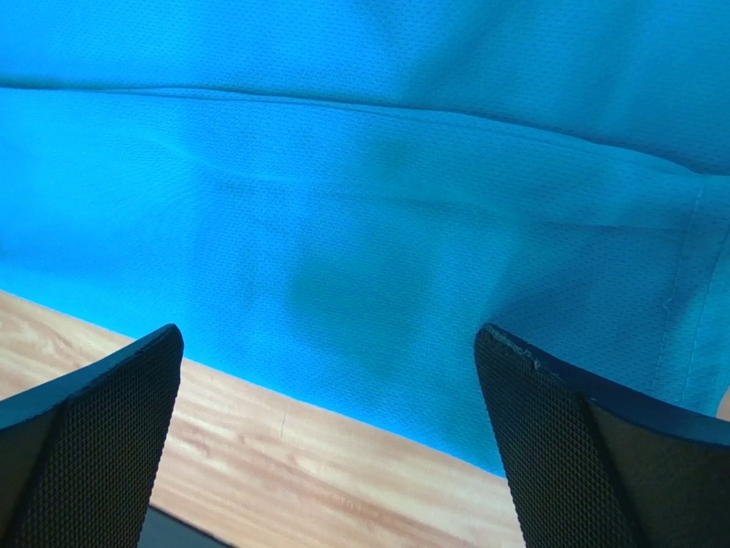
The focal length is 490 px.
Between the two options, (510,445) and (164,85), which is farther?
(164,85)

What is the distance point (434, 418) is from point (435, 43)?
118 millimetres

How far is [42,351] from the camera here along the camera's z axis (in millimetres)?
238

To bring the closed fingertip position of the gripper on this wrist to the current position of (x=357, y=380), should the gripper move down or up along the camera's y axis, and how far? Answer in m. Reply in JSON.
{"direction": "down", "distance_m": 0.022}

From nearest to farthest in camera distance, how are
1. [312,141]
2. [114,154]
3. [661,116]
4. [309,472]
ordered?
[661,116] < [312,141] < [114,154] < [309,472]

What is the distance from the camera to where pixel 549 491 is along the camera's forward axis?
0.10 meters

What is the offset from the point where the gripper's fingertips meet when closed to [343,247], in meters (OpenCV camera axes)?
(0.003, -0.025, 0.012)

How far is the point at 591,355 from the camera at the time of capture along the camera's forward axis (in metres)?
0.14

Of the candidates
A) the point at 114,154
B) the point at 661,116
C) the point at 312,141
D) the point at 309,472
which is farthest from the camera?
the point at 309,472

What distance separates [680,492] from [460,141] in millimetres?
98

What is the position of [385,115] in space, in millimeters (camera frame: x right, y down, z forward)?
(6, -45, 141)

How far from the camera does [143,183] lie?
17.9 centimetres

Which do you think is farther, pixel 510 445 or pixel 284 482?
pixel 284 482

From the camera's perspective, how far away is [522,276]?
0.14 metres

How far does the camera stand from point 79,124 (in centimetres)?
17.8

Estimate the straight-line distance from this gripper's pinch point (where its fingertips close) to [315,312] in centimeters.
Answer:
2.5

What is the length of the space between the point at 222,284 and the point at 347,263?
5.2 cm

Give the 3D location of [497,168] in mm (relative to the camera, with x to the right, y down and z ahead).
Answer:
(36, -29, 136)

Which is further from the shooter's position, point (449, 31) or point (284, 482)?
point (284, 482)

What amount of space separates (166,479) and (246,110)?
0.624 ft

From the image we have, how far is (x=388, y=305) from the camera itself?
16.3 centimetres

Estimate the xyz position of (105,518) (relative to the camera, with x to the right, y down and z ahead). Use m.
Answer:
(-0.052, 0.049, 0.095)

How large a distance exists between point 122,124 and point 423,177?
0.366 ft

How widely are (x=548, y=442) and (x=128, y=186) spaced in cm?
16.5

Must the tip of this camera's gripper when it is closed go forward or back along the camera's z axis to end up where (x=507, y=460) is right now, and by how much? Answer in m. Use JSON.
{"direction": "back", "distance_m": 0.024}

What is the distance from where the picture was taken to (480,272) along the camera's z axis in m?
0.15

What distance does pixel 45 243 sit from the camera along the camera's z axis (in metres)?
0.21
